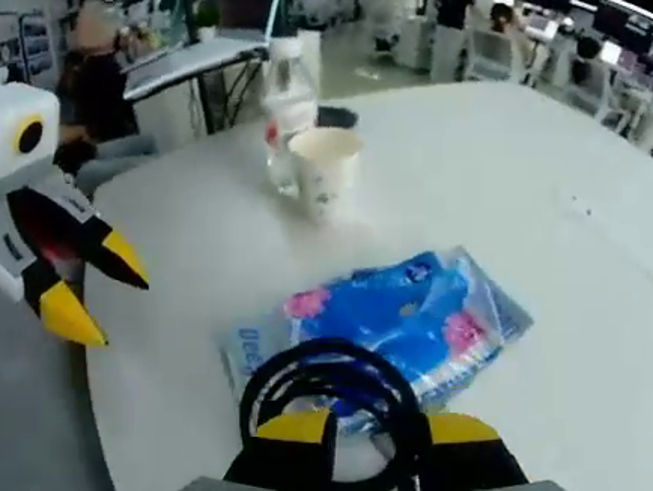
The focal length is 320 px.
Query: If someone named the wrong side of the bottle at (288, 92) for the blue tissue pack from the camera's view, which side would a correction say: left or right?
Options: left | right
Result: right
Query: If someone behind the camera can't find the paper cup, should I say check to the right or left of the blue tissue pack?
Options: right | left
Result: left
